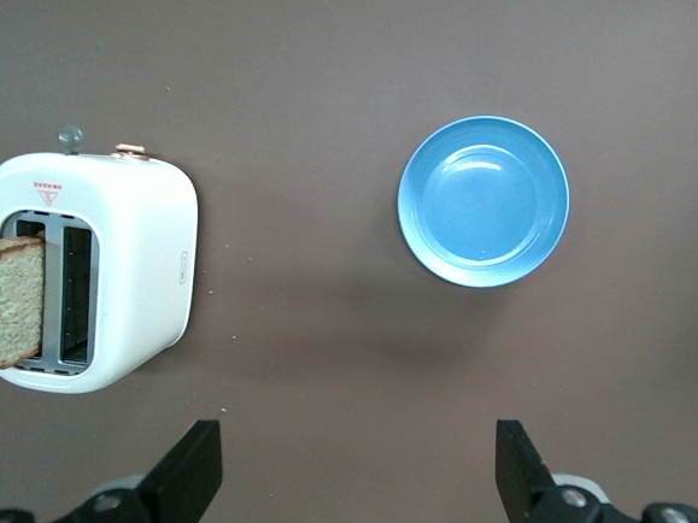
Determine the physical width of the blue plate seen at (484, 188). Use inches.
7.7 inches.
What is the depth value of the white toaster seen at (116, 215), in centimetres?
41.0 centimetres.
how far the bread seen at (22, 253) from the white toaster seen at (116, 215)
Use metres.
0.082 metres.
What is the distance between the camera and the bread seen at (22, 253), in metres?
0.396 metres.
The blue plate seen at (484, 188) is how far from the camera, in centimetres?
55.5 centimetres.
